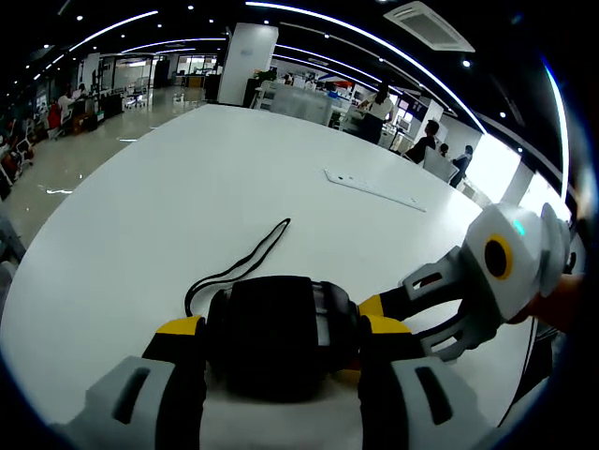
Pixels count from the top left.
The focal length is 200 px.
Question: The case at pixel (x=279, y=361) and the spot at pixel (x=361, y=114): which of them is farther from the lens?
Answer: spot at pixel (x=361, y=114)

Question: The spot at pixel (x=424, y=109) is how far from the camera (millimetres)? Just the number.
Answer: 2508

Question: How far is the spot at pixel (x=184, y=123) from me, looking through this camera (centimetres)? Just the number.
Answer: 45.0

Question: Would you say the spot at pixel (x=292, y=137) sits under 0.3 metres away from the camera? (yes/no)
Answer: No.

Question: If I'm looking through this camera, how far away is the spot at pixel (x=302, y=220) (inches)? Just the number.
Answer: 10.0

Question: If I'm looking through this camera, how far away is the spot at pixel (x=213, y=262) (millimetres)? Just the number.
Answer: 172

